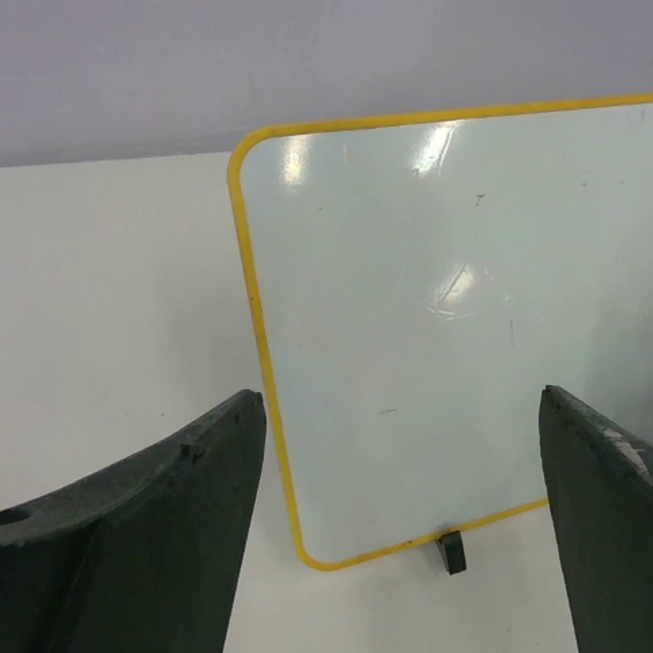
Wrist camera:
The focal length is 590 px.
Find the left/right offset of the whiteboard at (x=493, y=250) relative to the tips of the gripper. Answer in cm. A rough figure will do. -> Estimate: 5 cm to the right.
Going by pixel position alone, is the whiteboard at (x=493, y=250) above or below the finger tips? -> The whiteboard at (x=493, y=250) appears above the finger tips in the 2D image.
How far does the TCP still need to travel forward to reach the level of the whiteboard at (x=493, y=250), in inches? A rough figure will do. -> 7 in or so.
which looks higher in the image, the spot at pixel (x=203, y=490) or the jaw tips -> In the image, the jaw tips appear higher than the spot at pixel (x=203, y=490).
